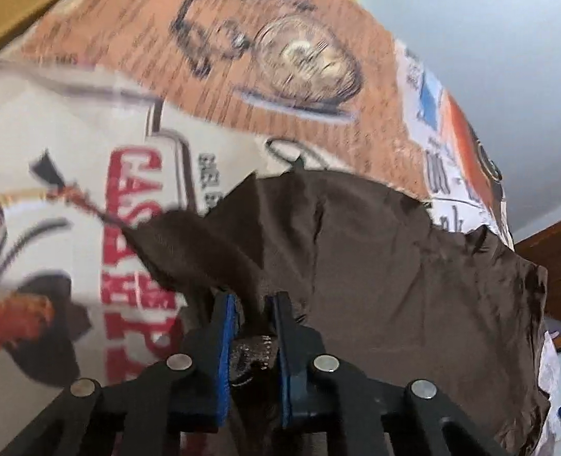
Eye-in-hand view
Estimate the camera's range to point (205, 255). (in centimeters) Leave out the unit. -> 14.9
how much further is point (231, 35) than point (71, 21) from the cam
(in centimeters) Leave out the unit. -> 10.5
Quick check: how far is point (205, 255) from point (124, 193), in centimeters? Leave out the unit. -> 7.5
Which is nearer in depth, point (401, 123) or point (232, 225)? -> point (232, 225)
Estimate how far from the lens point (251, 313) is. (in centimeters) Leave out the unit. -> 12.3
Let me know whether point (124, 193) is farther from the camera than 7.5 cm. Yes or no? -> Yes.
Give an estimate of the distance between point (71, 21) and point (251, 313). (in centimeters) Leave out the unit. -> 28.2
